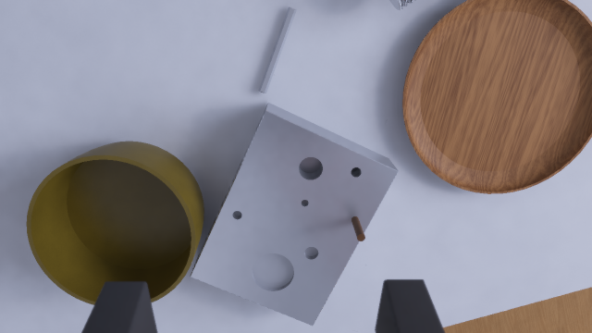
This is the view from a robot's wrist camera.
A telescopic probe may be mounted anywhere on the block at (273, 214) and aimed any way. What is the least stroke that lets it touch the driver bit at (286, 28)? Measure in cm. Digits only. 0.6
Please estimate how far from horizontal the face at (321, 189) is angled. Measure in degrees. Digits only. 0
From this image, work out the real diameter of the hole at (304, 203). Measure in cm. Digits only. 0.5
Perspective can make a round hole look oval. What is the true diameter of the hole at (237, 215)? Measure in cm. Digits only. 0.6
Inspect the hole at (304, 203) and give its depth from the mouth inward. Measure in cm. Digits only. 0.5
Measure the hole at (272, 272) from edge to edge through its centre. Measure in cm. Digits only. 2.8
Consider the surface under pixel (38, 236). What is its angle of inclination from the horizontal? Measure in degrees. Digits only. 90
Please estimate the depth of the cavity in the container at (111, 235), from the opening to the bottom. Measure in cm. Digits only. 4.3
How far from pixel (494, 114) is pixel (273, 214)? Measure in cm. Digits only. 16.3
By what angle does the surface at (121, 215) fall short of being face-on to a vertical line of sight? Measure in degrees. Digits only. 0
